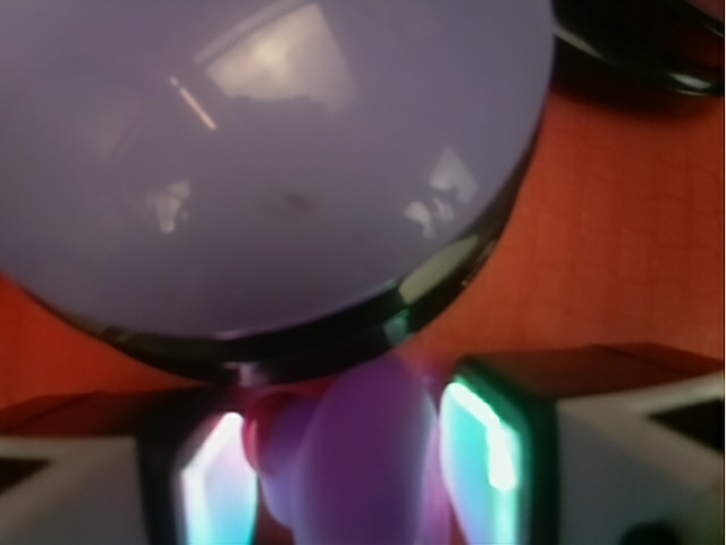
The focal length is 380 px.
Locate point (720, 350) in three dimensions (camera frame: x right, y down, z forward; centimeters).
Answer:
(8.2, 1.6, 7.3)

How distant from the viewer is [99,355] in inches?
2.76

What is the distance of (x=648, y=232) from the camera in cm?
7.5

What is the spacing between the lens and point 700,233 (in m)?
0.075

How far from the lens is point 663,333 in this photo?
0.240 feet

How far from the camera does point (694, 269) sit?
7.4cm

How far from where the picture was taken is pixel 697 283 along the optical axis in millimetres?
74

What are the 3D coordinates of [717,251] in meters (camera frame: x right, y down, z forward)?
(0.083, -0.006, 0.075)

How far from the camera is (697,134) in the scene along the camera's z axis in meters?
0.077

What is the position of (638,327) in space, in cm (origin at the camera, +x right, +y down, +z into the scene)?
(6.0, 1.0, 7.3)

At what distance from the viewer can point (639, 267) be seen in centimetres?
7.4

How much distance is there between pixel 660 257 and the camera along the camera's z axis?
74 millimetres
